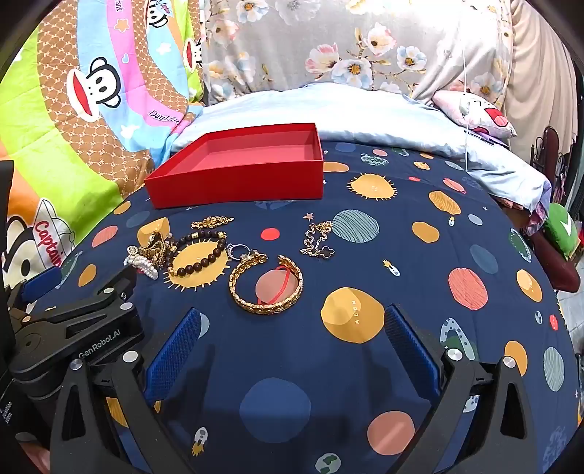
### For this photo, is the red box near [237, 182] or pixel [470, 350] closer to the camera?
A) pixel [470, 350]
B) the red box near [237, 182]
A) pixel [470, 350]

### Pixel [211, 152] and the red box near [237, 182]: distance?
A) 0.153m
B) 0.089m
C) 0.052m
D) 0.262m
D) 0.262m

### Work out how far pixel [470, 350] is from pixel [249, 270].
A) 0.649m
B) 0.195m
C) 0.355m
B) 0.195m

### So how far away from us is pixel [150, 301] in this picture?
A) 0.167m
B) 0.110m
A) 0.167m

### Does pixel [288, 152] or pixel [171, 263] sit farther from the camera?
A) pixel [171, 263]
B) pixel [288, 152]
B) pixel [288, 152]

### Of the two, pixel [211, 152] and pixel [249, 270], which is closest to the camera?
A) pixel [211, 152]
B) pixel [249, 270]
B) pixel [249, 270]

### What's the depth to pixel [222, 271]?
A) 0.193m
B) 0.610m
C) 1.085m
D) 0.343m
A) 0.193m

